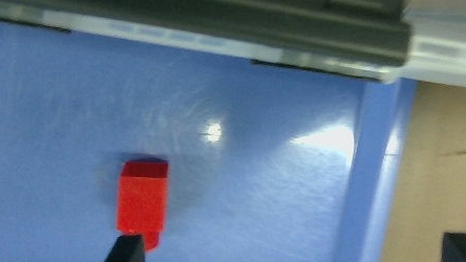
Question: Is the red block at <142, 199> leftward or rightward of the gripper?
Answer: left

Question: Project the fingertip-to-red block at <142, 199> vector onto the approach axis: how long is it?
Answer: 158 millimeters

